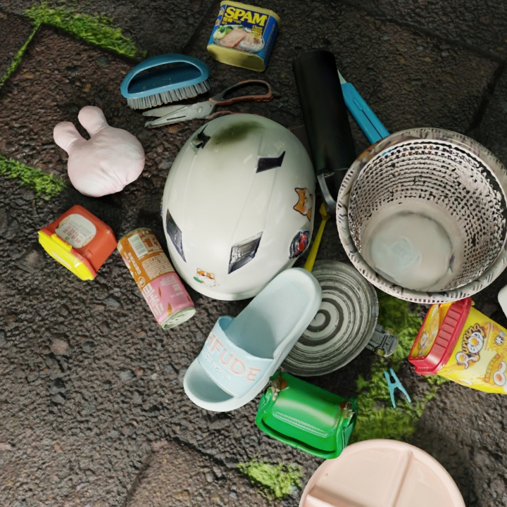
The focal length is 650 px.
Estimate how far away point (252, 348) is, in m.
0.850
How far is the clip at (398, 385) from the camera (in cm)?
91.9
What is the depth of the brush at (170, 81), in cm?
101.9
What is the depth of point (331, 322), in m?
0.911
